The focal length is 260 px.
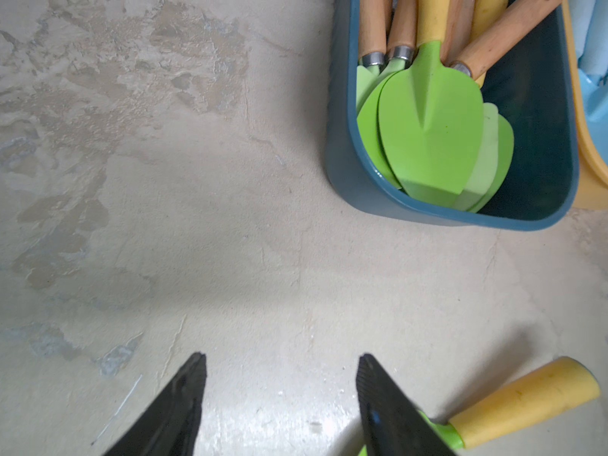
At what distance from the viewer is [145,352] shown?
0.490 feet

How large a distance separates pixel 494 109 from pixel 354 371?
0.214m

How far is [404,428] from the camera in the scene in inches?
2.57

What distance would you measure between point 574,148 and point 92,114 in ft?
1.042

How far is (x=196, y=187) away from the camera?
17.1 cm

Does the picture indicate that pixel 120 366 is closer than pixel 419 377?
Yes

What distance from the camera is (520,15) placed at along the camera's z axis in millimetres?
187

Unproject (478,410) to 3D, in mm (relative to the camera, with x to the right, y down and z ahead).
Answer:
(125, 122, 196)

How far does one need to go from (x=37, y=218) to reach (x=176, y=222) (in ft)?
0.261

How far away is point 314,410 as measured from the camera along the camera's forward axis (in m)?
0.172

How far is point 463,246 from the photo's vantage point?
223 mm

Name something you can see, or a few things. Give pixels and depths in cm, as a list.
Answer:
- yellow handle (524,399): 19.2 cm

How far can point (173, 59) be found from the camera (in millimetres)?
179

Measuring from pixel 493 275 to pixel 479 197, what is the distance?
0.073 m

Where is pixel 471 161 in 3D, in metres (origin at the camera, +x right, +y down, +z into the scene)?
(0.119, -0.045, 0.191)

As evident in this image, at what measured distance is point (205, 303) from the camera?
0.162 m
